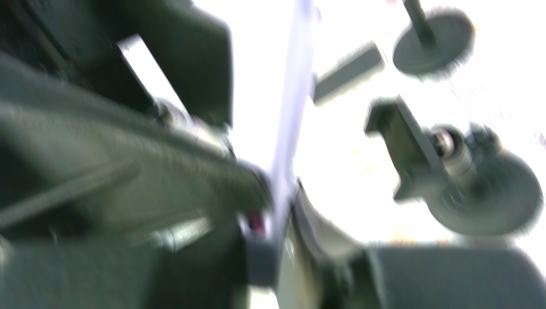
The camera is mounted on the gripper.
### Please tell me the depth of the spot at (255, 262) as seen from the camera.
From where the picture was taken, the spot at (255, 262) is about 0.096 m away.

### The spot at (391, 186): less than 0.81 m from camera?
Yes.

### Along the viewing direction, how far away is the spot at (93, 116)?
Measured from the camera, the spot at (93, 116) is 0.068 m away.

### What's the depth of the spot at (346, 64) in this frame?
The scene depth at the spot at (346, 64) is 0.513 m.

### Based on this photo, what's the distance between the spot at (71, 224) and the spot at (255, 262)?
Taking depth into account, the spot at (71, 224) and the spot at (255, 262) are 0.063 m apart.

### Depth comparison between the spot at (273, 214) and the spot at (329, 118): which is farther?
Checking the spot at (273, 214) against the spot at (329, 118), the farther from the camera turns out to be the spot at (329, 118).

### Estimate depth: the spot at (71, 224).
The camera is separated from the spot at (71, 224) by 0.092 m.

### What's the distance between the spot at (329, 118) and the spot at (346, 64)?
The actual distance between the spot at (329, 118) and the spot at (346, 64) is close to 0.106 m.

